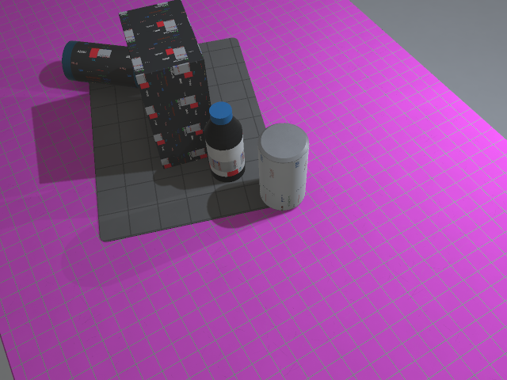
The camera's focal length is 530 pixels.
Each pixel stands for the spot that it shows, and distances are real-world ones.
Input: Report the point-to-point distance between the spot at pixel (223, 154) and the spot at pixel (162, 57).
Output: 15.5 cm.
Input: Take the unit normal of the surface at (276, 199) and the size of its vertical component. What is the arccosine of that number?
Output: 90°.
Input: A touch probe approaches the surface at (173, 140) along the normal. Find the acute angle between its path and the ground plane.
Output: 0°.
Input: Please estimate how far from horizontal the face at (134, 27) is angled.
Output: 0°.
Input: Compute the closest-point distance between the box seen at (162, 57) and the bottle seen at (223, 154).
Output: 0.4 cm.
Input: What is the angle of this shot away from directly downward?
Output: 34°.
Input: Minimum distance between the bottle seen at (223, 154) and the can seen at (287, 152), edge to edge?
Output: 3.5 cm.
